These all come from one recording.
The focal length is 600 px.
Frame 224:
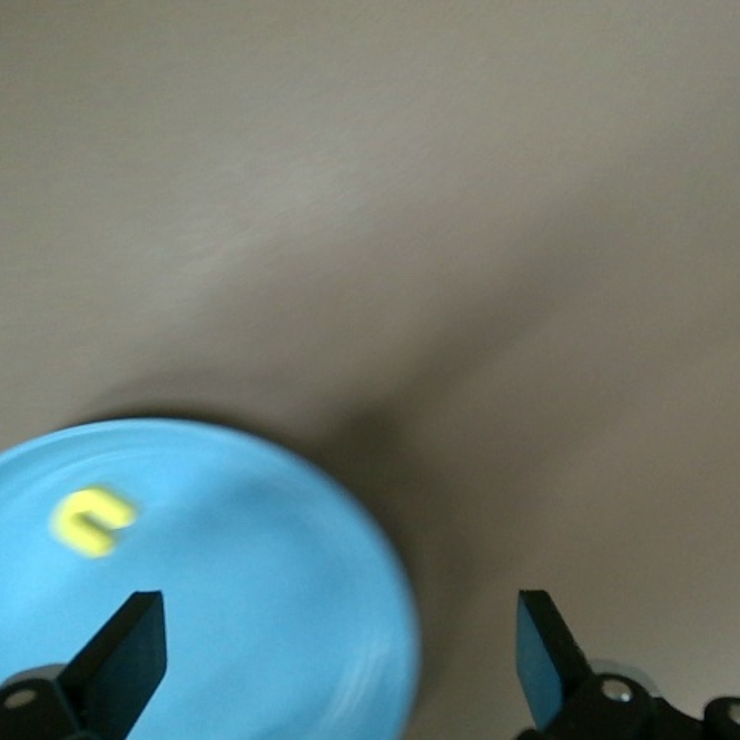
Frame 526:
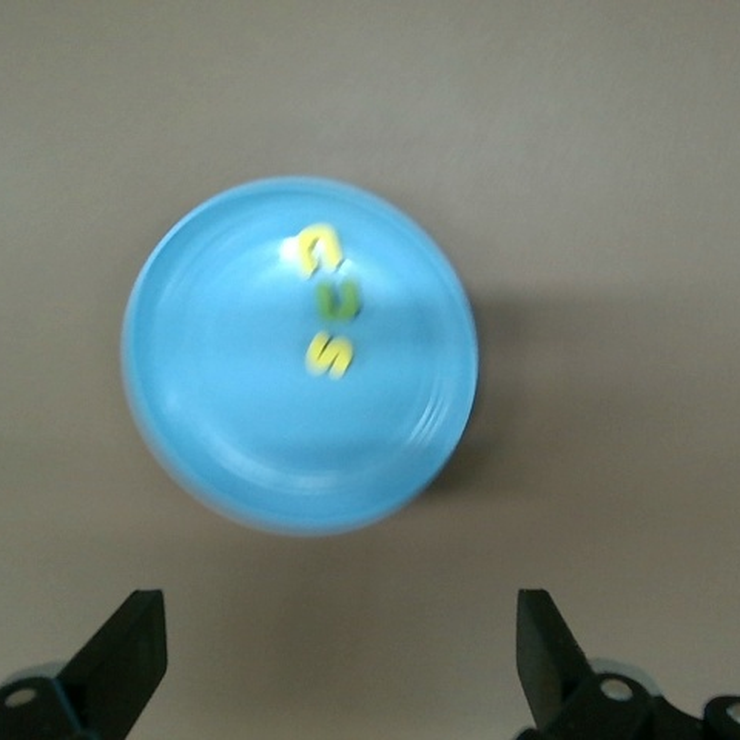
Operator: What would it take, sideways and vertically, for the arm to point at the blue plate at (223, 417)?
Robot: 8.5 centimeters to the left; 2.1 centimeters up
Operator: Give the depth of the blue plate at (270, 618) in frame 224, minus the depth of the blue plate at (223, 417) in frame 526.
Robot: -11.3 centimeters
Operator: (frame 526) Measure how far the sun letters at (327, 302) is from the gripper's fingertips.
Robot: 20.2 centimeters
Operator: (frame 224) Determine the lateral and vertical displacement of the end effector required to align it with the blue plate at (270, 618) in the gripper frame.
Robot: 3.5 centimeters to the left; 4.4 centimeters down
